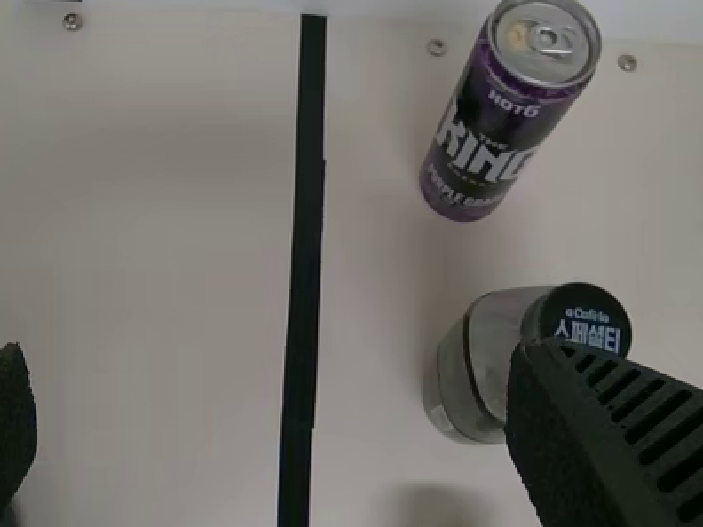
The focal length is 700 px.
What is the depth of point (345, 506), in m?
0.41
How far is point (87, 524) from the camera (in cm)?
39.4
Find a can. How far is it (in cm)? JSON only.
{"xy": [535, 55], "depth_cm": 32.1}
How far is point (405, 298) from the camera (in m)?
0.44
